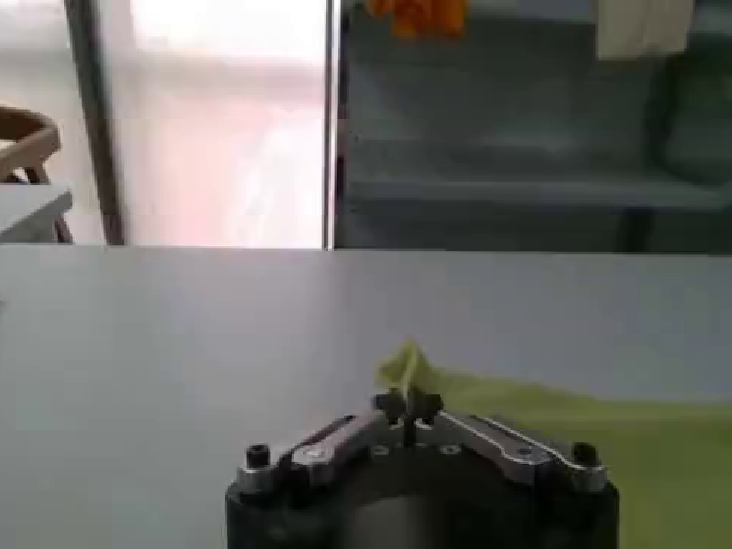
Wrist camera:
how far is the shirt at (641, 439) from the point at (428, 82) in real life
(in millimeters) Use a full sentence.
A straight line from the point at (428, 82) to the shirt at (641, 439) would be 1204 mm long.
What's the distance from my viewpoint to the point at (613, 230), in millimeters? Use a full sentence.
As far as I can tell, the point at (613, 230) is 1492 mm from the camera.
Please tell me the depth of the shirt at (641, 439) as seen from the camera. (in millimeters) Use a full sentence.
Seen from the camera, the shirt at (641, 439) lies at a depth of 260 mm.
From this vantage point, how far off is the point at (14, 129), in millimeters? Tell me briefly.
The point at (14, 129) is at a depth of 1386 mm.
Find the distance between the point at (145, 275) and the point at (458, 61). (in millimeters) Use a full sentence.
From the point at (145, 275) to the point at (458, 61) it is 1115 mm.
Estimate the real-world distance between the point at (497, 299) and the point at (579, 327). (in millimeters) Use a full sentence.
distance from the point at (497, 299) to the point at (579, 327) is roughly 70 mm
What's the z-distance of the point at (428, 82) from the camera, in millimeters? Use a full sentence.
Looking through the camera, the point at (428, 82) is about 1306 mm away.
